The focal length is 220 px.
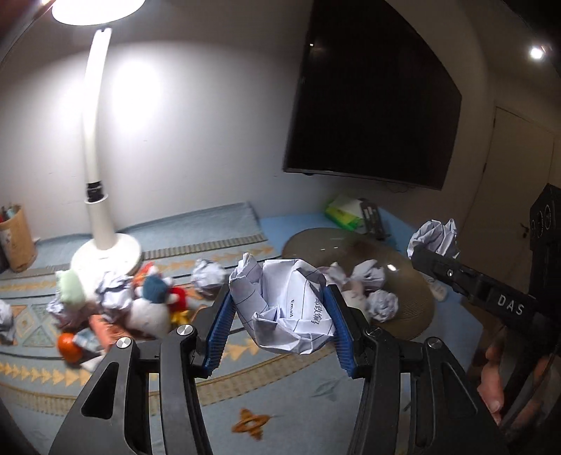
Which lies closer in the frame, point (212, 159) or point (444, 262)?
point (444, 262)

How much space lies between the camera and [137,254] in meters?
0.33

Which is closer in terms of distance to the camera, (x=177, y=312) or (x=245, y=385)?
(x=245, y=385)

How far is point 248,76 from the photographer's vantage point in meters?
0.36

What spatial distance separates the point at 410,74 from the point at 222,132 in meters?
0.55

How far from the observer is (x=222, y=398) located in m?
0.18

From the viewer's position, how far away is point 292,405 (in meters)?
0.19

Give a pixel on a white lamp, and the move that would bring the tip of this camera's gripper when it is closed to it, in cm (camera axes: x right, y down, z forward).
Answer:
[105, 245], offset (-33.3, -1.2, 18.8)

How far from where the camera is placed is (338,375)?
22.9cm

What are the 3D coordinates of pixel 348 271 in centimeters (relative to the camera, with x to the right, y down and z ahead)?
(13.1, 7.1, 38.4)

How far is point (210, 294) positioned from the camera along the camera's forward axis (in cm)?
31.7

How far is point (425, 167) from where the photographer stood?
2.176 feet

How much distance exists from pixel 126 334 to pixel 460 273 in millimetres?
347

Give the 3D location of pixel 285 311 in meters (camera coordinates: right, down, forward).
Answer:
(0.004, 0.038, 0.100)

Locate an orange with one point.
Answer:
(68, 348)

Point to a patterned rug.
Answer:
(288, 406)

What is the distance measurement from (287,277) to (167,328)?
0.22 m

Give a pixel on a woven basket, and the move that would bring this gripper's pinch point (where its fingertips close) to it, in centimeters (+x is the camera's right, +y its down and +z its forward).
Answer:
(410,308), offset (21.1, 8.4, 15.0)

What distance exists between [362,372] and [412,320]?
10.51 inches

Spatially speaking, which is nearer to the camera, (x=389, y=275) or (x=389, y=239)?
(x=389, y=275)

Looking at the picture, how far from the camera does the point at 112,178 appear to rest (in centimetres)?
33.2
